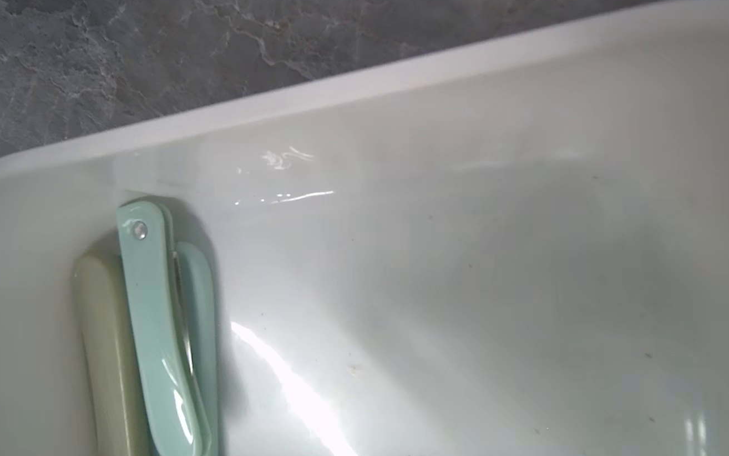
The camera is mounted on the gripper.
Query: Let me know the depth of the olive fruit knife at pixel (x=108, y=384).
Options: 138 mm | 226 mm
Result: 138 mm
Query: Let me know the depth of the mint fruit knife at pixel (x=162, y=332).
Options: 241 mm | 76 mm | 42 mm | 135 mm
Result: 135 mm
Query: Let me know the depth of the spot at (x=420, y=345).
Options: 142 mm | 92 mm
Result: 142 mm
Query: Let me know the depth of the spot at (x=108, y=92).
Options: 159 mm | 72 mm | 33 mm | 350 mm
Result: 159 mm
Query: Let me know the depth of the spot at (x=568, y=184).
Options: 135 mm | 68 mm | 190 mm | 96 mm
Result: 135 mm
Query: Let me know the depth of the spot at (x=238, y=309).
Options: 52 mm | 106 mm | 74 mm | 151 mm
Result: 151 mm
